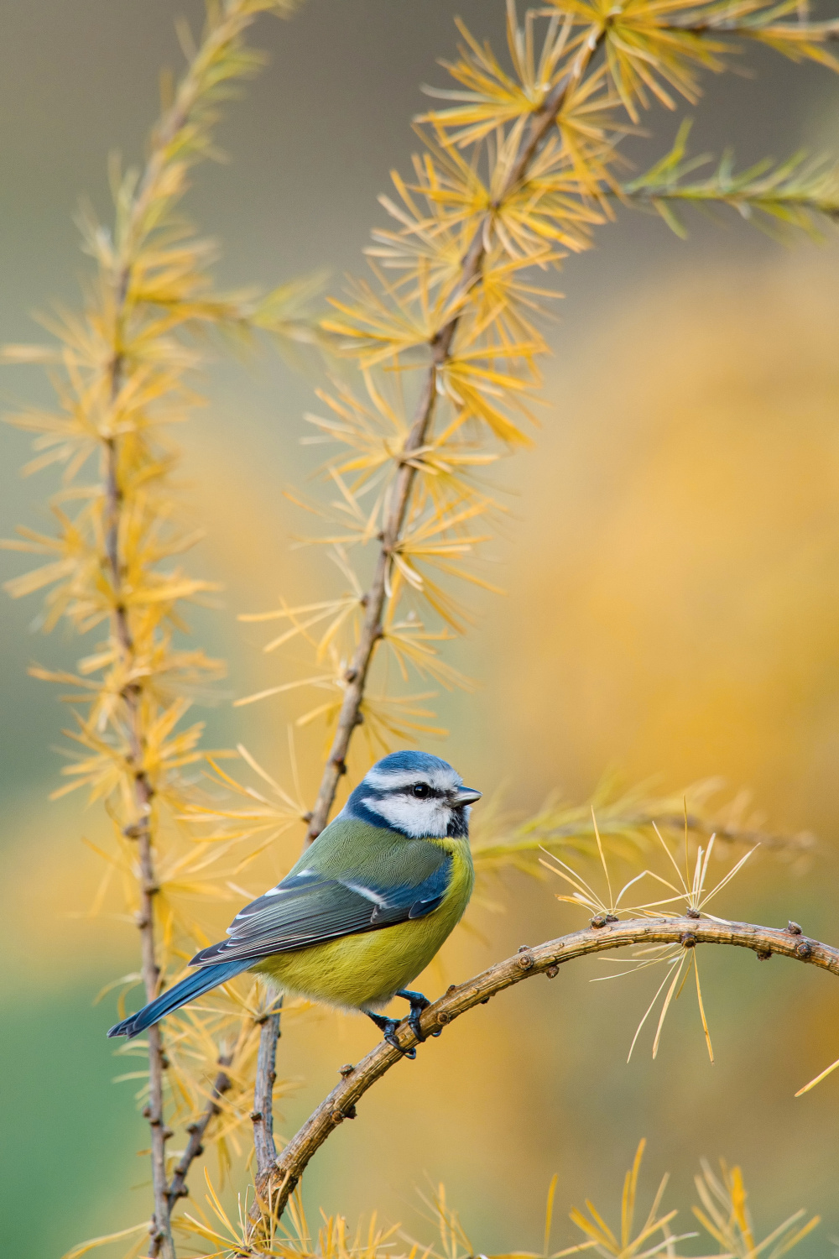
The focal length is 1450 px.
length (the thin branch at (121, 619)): 12.6 in
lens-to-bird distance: 16.0 in
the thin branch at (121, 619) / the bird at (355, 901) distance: 4.1 in
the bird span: 4.8 in
